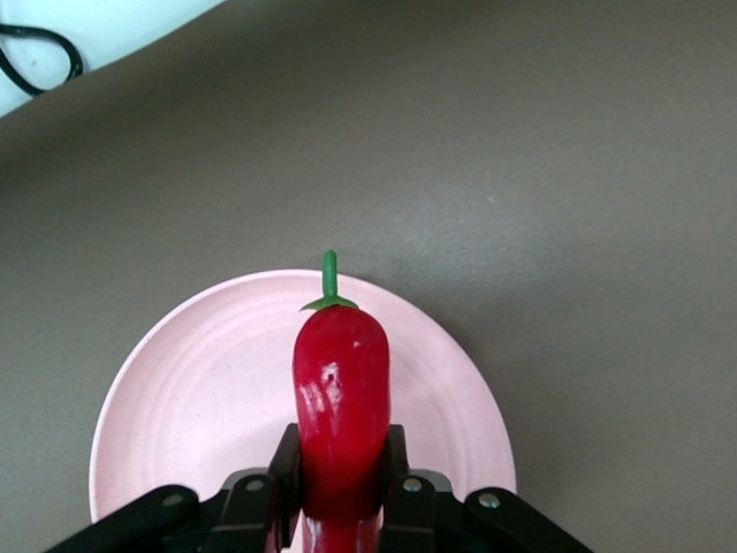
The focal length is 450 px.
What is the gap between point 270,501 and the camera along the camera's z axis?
110 mm

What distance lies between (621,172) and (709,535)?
0.176 meters

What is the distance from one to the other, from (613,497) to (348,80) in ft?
0.803

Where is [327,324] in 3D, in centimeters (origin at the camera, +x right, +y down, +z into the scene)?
(-1.4, 1.3, 13.6)

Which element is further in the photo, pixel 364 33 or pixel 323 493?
pixel 364 33

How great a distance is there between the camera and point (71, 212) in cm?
24.2

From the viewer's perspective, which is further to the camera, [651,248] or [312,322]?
[651,248]

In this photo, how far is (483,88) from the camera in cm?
22.4

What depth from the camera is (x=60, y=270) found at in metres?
0.241

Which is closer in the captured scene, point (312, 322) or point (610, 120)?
point (312, 322)

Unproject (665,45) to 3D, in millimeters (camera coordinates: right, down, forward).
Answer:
(143, -115, 216)

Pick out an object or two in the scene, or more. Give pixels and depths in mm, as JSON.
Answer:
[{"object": "red chili pepper", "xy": [341, 403], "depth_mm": 129}]

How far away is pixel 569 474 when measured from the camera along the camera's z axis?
214mm

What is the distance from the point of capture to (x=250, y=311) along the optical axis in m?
0.219

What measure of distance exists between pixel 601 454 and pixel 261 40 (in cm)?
27.2

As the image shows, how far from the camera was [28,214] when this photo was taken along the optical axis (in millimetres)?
244

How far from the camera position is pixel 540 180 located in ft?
0.721

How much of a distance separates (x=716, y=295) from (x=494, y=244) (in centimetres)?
10.7
